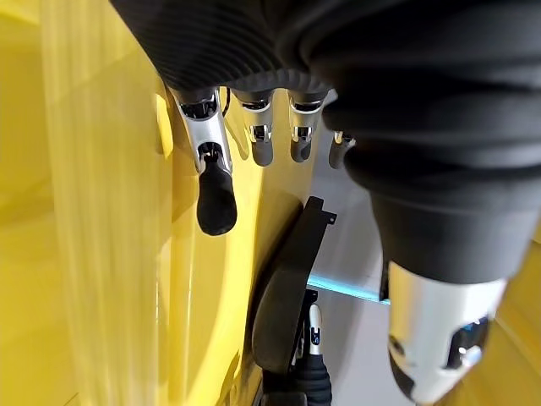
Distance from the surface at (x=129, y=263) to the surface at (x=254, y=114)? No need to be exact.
11 centimetres
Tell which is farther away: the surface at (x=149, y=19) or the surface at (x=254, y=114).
the surface at (x=254, y=114)
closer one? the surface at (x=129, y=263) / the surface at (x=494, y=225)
the surface at (x=494, y=225)
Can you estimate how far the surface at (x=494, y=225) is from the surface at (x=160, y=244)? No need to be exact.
14 centimetres
